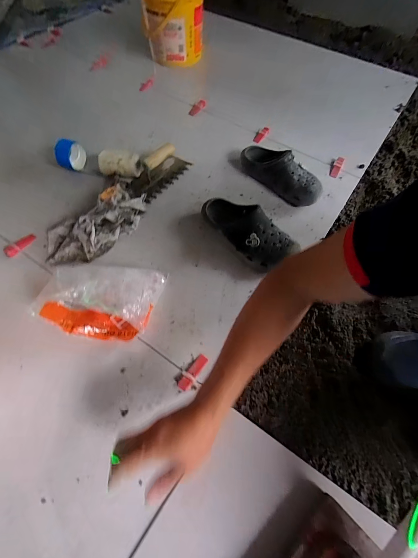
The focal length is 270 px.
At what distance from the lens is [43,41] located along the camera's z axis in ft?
3.701

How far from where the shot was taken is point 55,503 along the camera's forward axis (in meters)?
0.423

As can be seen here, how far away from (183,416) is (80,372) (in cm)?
26.5

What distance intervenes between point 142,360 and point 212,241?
32.5cm

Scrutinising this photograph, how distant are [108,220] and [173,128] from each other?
525 millimetres

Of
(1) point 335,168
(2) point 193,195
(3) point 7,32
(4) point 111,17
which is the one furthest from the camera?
(4) point 111,17

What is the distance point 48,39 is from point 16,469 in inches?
58.79

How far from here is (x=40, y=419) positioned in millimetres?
488

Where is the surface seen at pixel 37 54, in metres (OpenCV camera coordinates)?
(-0.728, -0.954, 1.164)

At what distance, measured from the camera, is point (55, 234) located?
0.659m

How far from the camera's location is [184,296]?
1.960ft

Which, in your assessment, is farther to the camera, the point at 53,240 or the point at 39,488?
the point at 53,240

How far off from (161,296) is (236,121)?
0.713 meters

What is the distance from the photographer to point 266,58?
1.164m

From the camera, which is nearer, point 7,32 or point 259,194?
point 259,194

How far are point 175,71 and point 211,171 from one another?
1.847 ft

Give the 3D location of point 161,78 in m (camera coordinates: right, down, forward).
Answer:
(-0.175, -0.741, 0.995)

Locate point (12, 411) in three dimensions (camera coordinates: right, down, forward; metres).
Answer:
(-0.355, 0.240, 0.492)

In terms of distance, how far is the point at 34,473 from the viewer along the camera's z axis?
44.7 centimetres

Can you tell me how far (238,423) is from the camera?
47.5cm

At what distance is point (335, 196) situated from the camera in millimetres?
761

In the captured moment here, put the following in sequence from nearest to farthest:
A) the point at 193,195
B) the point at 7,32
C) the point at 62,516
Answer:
the point at 62,516, the point at 193,195, the point at 7,32
